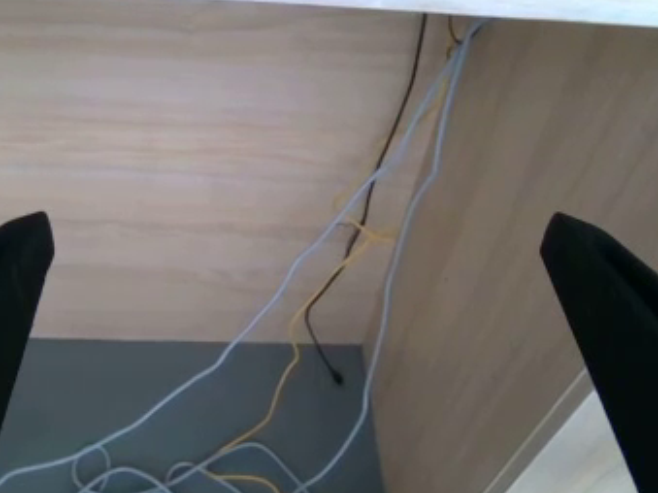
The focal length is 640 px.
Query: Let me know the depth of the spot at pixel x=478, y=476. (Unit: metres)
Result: approximately 0.816 metres
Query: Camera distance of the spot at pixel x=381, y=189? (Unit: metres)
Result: approximately 1.058 metres
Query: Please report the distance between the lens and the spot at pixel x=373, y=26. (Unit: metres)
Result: approximately 0.871 metres
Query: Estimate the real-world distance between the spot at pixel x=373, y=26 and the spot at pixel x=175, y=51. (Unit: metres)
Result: approximately 0.265 metres
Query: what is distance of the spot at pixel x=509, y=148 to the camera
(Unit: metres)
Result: approximately 0.771 metres
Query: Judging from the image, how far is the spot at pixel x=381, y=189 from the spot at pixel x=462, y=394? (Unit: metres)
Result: approximately 0.354 metres
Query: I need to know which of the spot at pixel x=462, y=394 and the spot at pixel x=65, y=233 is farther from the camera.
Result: the spot at pixel x=65, y=233
